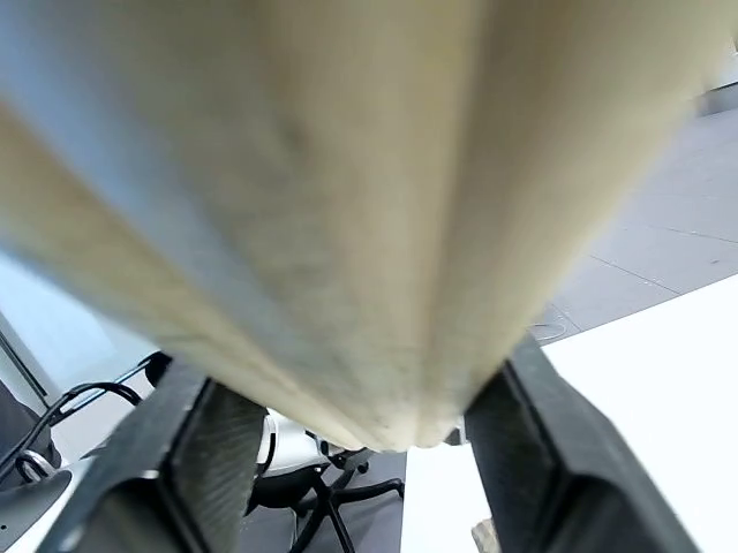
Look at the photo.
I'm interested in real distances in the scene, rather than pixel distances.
- Euclidean distance the spot at pixel (594, 32) to the spot at pixel (678, 430): 513 mm
- nearest pick (the spot at pixel (594, 32), the spot at pixel (678, 430)): the spot at pixel (594, 32)
- the spot at pixel (612, 343) camera distance: 575 mm
